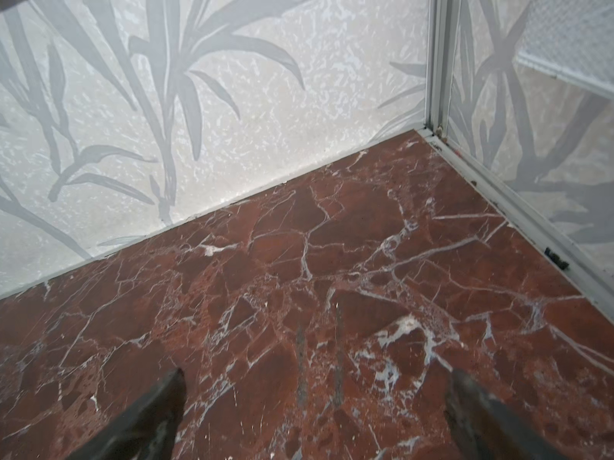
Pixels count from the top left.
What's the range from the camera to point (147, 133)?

18.1 inches

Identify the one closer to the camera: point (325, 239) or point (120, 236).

point (325, 239)

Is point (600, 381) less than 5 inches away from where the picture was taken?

no

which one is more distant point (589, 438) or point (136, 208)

point (136, 208)

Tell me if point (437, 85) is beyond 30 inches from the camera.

no

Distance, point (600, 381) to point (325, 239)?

12.4 inches

